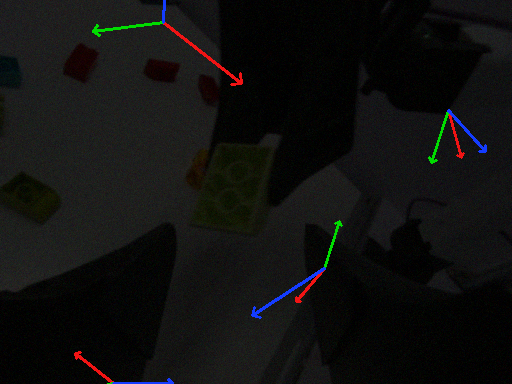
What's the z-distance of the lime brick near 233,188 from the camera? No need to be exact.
16 cm
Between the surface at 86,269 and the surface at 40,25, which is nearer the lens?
the surface at 86,269
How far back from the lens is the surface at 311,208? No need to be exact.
62 cm
